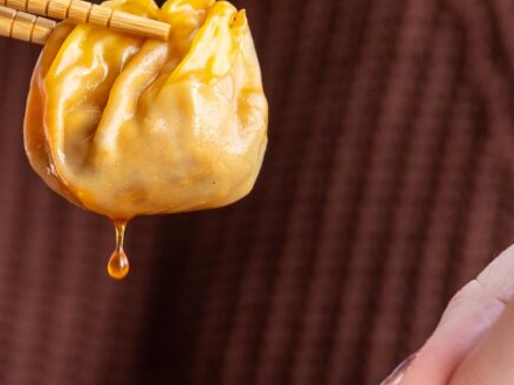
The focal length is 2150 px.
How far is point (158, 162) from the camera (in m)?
0.399
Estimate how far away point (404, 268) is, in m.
0.569
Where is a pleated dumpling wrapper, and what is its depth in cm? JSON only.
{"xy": [150, 111], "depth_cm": 39.8}
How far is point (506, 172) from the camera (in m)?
0.566
